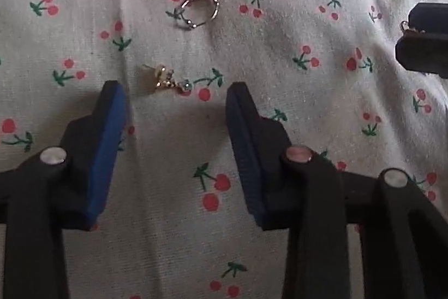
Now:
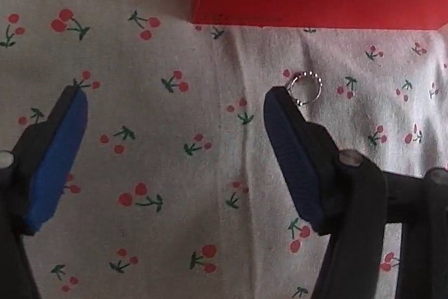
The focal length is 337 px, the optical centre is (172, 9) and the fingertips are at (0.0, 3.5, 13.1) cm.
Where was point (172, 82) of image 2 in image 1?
[40, 5]
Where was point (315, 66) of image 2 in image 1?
out of view
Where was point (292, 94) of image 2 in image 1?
[184, 18]
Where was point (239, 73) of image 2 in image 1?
out of view
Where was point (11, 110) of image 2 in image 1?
out of view
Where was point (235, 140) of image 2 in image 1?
[112, 69]
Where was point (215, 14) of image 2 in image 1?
out of view
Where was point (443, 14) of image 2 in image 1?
out of view
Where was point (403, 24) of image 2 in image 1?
out of view
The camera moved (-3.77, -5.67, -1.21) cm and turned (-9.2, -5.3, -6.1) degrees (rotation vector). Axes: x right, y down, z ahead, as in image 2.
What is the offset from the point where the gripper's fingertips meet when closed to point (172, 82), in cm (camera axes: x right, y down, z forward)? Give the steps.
In image 1: (40, 5)
Lens distortion: small
With the camera's turn undone = (40, 5) rotated by (9.2, 5.3, 6.1) degrees = (77, -61)
Disparity in y = -61 - 82 = -143 px
Pixels from centre = -61 - 9 = -70 px
Depth = (focal length * move down - pixels from centre * move ahead) / disparity = (337 * (-5.67) - (-70) * (-1.21)) / (-143) = (-1910.79 - 84.7) / (-143) = -1995.49 / (-143) = 14.0 cm
Right of the camera = (x - centre x) * depth / focal length = (172 - 172) * 14.0 / 337 = 0.0 cm
Down from the camera = (y - centre y) * depth / focal length = (82 - 9) * 14.0 / 337 = 3.0 cm
From the fingertips = (right, down, depth) - fingertips = (0.0, 3.0, 14.0) - (0.0, 3.5, 13.1) = (0.0, -0.5, 0.9) cm
Would closing now pinch that exact spot? maybe
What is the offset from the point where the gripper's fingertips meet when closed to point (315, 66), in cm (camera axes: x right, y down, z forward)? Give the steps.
In image 1: out of view, so can't triangulate
Estimated depth ≈ 15.0 cm
Right of the camera ≈ 6.9 cm
Down from the camera ≈ 2.7 cm
From the fingertips = (right, down, depth) - fingertips = (6.9, 2.7, 15.0) - (0.0, 3.5, 13.1) = (6.9, -0.8, 1.9) cm
Would closing now pinch that exact spot? no
